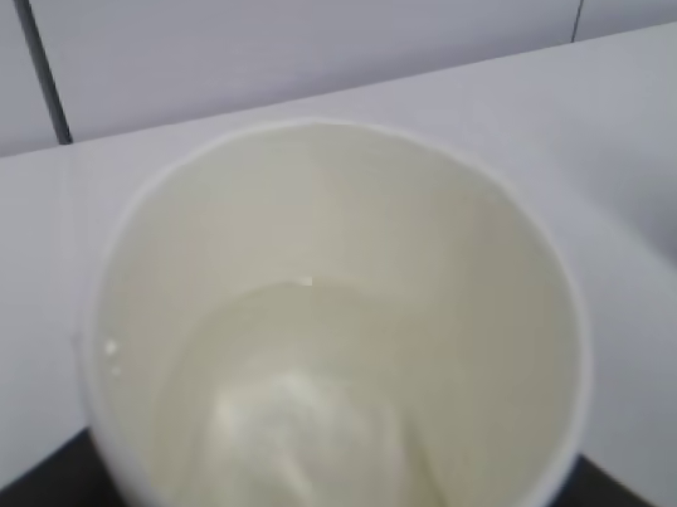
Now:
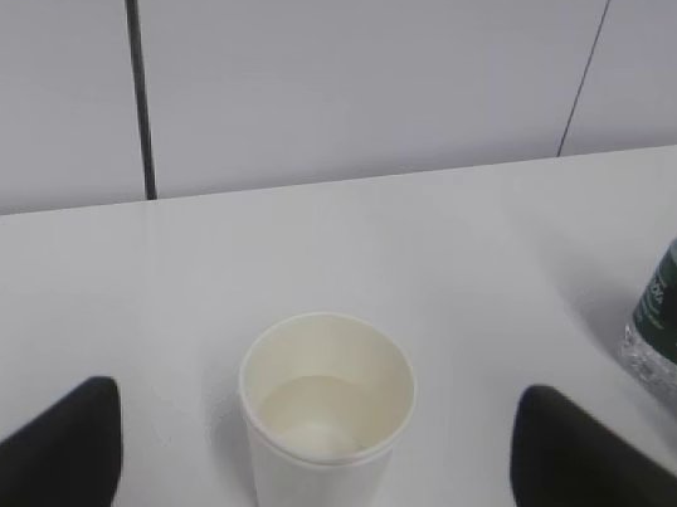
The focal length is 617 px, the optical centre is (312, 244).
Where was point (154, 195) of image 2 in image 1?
[70, 136]
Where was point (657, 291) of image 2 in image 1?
out of view
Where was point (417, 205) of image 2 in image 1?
[415, 113]
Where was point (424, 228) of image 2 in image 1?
[429, 140]
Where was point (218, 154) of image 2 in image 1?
[146, 71]
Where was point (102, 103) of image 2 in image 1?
out of view
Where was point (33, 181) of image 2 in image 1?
out of view
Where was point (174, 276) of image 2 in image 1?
[97, 236]
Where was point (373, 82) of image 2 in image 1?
out of view
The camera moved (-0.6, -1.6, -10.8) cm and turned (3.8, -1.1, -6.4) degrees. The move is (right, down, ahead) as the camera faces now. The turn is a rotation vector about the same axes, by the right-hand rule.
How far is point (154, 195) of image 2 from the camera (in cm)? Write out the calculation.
Same point in image 1: (70, 136)
Lens distortion: small
With the camera's turn undone = (70, 136) rotated by (-3.8, 1.1, 6.4) degrees = (97, 153)
Disparity in x = 97 - 154 = -57 px
Pixels from centre = 97 - 312 = -215 px
Depth = (focal length × move right - pixels from centre × move ahead) / disparity = (617 × (-0.6) - (-215) × (-10.8)) / (-57) = (-370.2 - 2322) / (-57) = -2692.2 / (-57) = 47.2 cm
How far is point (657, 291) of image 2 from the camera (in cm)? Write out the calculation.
Same point in image 1: out of view, so can't triangulate
Depth ≈ 33.5 cm
